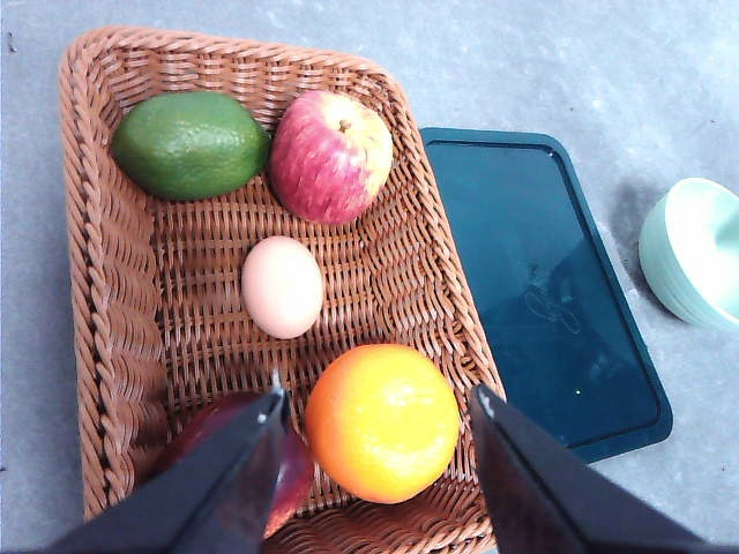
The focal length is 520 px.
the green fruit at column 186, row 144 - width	5.6 cm
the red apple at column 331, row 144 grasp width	6.7 cm
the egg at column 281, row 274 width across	4.3 cm
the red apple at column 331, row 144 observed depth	28.6 cm
